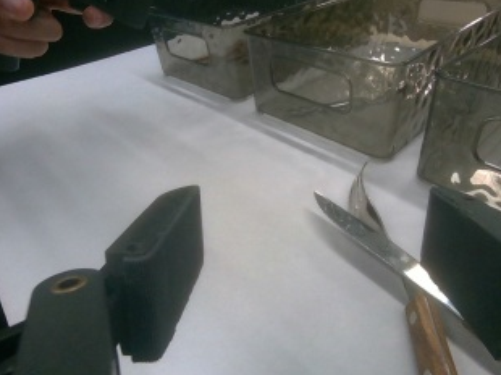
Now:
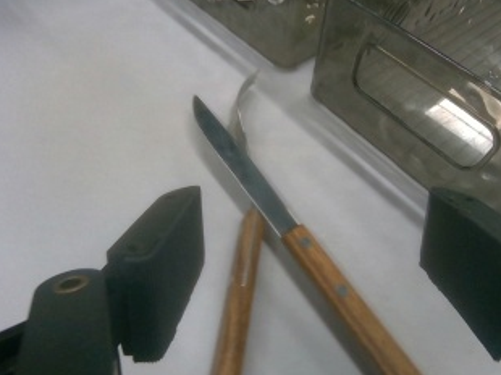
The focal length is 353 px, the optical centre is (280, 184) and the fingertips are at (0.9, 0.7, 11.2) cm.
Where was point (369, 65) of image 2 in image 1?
[489, 137]
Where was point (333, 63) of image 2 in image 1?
[447, 143]
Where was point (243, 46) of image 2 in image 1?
[335, 146]
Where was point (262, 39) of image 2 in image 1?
[357, 137]
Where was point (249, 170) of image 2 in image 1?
[392, 249]
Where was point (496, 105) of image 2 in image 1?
out of view
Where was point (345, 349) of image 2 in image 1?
out of view
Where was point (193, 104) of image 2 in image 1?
[316, 199]
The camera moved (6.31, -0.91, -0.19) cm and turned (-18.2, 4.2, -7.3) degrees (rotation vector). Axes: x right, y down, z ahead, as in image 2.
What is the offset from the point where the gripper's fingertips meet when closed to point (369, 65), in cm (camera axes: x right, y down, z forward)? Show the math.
Match in image 1: (489, 137)
Lens distortion: small
Corrected for the turn = (489, 137) rotated by (18.2, -4.2, 7.3) degrees = (483, 47)
Disparity in x = 483 - 369 = 114 px
Pixels from centre = 483 - 280 = 203 px
Depth = (focal length * move right - pixels from centre * move ahead) / disparity = (353 * 6.31 - 203 * (-0.19)) / 114 = (2227.43 - (-38.57)) / 114 = 2266 / 114 = 19.9 cm
Right of the camera = (x - centre x) * depth / focal length = (369 - 280) * 19.9 / 353 = 5.0 cm
Down from the camera = (y - centre y) * depth / focal length = (65 - 184) * 19.9 / 353 = -6.7 cm
Offset = (right, down, depth) - fingertips = (5.0, -6.7, 19.9) - (0.9, 0.7, 11.2) = (4.1, -7.4, 8.7) cm
Between the fingers? no
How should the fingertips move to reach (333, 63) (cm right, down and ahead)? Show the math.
Match in image 1: (447, 143)
Lens distortion: small
Corrected for the turn = (447, 143) rotated by (18.2, -4.2, 7.3) degrees = (440, 47)
Disparity in x = 440 - 333 = 107 px
Pixels from centre = 440 - 280 = 160 px
Depth = (focal length * move right - pixels from centre * move ahead) / disparity = (353 * 6.31 - 160 * (-0.19)) / 107 = (2227.43 - (-30.4)) / 107 = 2257.83 / 107 = 21.1 cm
Right of the camera = (x - centre x) * depth / focal length = (333 - 280) * 21.1 / 353 = 3.2 cm
Down from the camera = (y - centre y) * depth / focal length = (63 - 184) * 21.1 / 353 = -7.2 cm
Offset = (right, down, depth) - fingertips = (3.2, -7.2, 21.1) - (0.9, 0.7, 11.2) = (2.3, -7.9, 9.9) cm
Between the fingers? no
